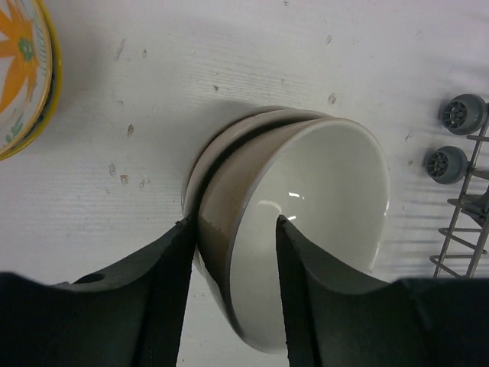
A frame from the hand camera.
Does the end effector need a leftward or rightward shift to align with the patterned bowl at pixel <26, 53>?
I'd say left.
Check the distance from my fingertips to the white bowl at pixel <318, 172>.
That's about 72 mm.
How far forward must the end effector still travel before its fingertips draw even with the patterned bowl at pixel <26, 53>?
Around 91 mm forward.
